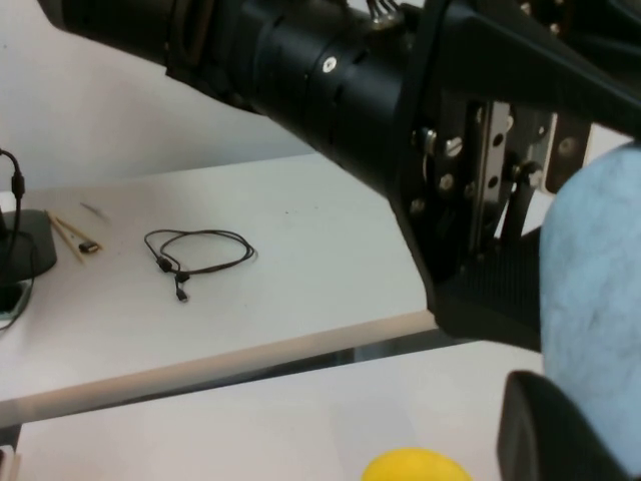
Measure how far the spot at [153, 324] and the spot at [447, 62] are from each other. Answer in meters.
0.693
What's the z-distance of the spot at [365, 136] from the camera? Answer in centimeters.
19.4
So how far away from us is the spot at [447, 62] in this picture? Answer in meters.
0.161
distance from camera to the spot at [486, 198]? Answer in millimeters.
202
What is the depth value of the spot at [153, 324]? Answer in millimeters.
792
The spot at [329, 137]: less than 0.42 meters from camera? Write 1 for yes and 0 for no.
1
